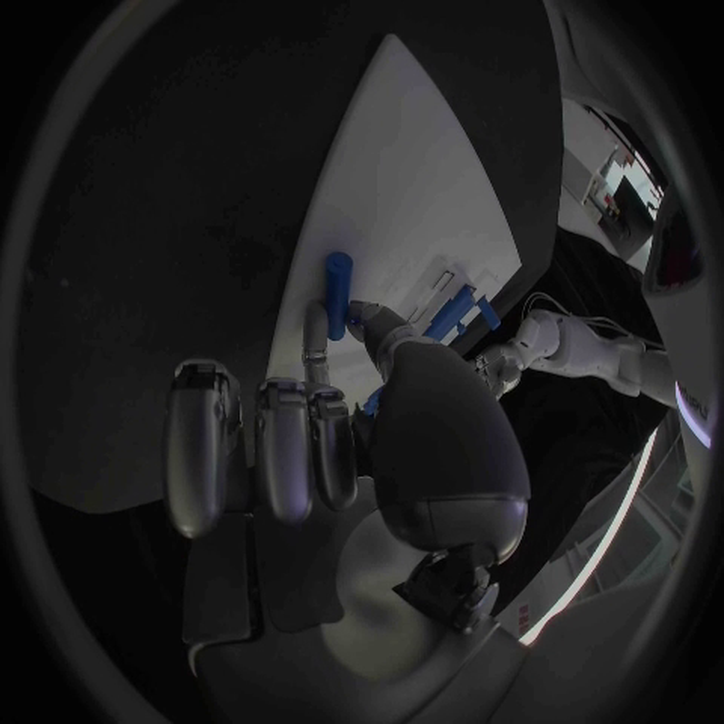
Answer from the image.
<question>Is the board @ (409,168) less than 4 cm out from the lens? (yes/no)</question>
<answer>no</answer>
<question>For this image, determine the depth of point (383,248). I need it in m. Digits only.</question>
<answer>0.118</answer>
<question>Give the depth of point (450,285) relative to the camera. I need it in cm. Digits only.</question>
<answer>16.8</answer>
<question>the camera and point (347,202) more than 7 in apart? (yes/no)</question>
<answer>no</answer>
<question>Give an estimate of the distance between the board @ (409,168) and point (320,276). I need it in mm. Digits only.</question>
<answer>67</answer>
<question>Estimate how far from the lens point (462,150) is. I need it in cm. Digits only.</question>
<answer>8.3</answer>
